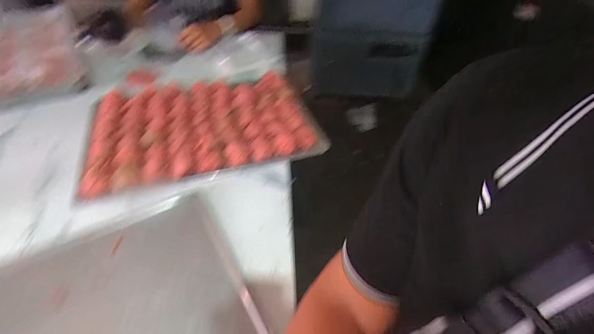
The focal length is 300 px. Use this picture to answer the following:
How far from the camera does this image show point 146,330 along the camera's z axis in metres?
0.362

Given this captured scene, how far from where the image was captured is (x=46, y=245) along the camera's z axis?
42.9 cm

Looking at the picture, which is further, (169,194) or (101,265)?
(169,194)

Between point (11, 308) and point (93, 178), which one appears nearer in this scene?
point (11, 308)

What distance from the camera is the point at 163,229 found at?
0.460 meters

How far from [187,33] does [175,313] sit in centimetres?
79.4

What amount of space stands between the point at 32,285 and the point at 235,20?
85.5cm

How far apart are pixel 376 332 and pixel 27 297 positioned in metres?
0.418

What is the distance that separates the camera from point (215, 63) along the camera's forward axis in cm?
81.2

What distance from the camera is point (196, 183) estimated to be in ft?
1.695

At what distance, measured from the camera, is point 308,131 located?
1.982ft

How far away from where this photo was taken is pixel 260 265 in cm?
41.5

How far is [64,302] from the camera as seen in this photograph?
375 mm

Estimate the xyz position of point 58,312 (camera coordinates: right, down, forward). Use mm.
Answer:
(-289, 177, 365)

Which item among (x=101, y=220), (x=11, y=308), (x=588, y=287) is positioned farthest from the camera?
(x=101, y=220)

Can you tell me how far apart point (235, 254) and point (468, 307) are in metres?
0.317

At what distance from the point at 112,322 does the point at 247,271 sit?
169mm

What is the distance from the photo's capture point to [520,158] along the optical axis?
0.546ft

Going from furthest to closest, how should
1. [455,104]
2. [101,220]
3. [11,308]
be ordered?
[455,104] → [101,220] → [11,308]

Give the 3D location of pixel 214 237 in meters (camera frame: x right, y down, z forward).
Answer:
(-0.123, 0.106, 0.452)

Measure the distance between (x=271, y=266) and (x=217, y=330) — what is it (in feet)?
0.327

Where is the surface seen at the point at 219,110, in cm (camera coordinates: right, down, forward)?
(-16.9, -12.3, 65.3)

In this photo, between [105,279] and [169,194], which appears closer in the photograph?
[105,279]
